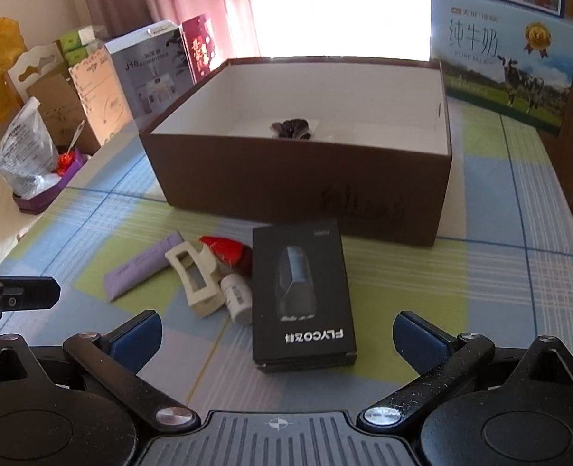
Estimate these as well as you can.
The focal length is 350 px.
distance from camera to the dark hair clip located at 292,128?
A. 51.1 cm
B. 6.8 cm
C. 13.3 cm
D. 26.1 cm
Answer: A
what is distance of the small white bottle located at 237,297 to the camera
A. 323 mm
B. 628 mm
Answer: A
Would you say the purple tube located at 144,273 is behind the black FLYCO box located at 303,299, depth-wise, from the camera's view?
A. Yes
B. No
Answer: A
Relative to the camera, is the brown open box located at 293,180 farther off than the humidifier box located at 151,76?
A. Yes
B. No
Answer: B
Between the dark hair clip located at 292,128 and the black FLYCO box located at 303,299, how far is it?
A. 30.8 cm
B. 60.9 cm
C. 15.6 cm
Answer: A
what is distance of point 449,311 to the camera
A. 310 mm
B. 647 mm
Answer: A
